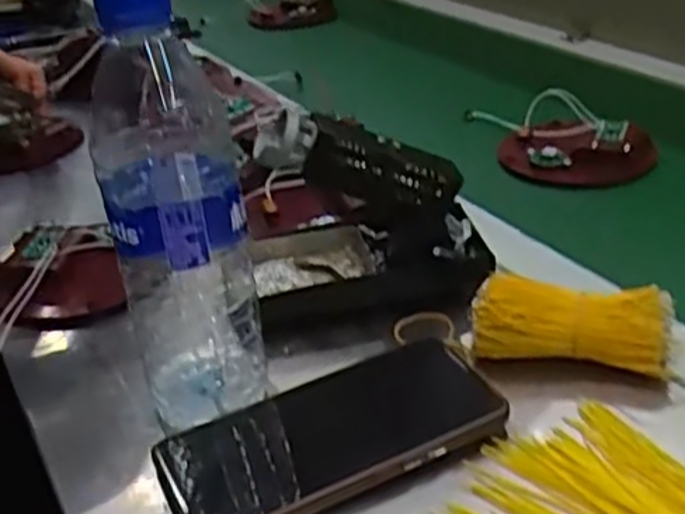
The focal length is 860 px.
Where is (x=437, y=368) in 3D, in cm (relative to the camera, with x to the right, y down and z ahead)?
(5.5, 6.5, 50.0)

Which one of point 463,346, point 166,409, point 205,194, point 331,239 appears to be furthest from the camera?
point 331,239

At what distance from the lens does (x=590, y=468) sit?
1.282 feet

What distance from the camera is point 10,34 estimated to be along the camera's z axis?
4.597 ft

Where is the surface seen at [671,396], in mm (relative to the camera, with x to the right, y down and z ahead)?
(175, 74, 460)

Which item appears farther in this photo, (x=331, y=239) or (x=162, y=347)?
(x=331, y=239)

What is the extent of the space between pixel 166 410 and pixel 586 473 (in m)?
0.21

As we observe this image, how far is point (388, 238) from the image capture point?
54.8 centimetres

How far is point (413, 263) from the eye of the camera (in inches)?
20.07

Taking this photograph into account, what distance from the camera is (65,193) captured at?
0.85m

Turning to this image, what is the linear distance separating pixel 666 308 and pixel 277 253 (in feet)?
0.81

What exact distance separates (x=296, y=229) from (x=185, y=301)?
6.36 inches

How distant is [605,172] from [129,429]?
15.98 inches

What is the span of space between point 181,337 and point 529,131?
382mm

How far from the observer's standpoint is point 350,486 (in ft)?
1.28

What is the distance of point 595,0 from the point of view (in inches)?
43.14

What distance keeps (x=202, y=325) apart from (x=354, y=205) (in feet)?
0.65

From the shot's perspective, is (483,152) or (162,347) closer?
(162,347)

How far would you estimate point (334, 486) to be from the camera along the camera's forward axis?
389 mm

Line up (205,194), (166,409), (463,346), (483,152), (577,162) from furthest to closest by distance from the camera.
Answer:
(483,152)
(577,162)
(463,346)
(166,409)
(205,194)

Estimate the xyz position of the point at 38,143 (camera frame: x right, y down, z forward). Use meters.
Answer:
(-0.300, -0.111, 0.849)

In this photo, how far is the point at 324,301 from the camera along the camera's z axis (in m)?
0.52

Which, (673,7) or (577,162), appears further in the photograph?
(673,7)
